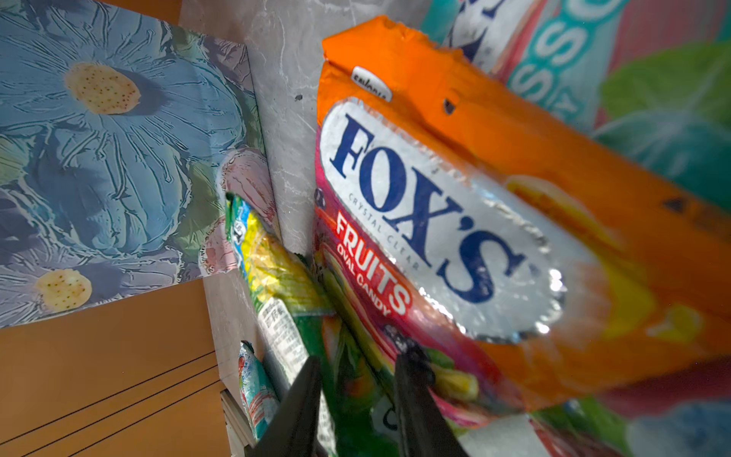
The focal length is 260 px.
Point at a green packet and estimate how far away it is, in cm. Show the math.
Location: (300, 322)
Endpoints: (270, 346), (335, 312)
Apparent span = √((335 - 270)² + (346 - 312)²) = 73 px
Real span ≈ 3.4 cm
Distance = focal length · real span / apparent span = 260 · 3.4 / 73 = 12.1 cm
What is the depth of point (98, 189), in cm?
15.8
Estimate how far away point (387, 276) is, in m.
0.090
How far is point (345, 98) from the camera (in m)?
0.096
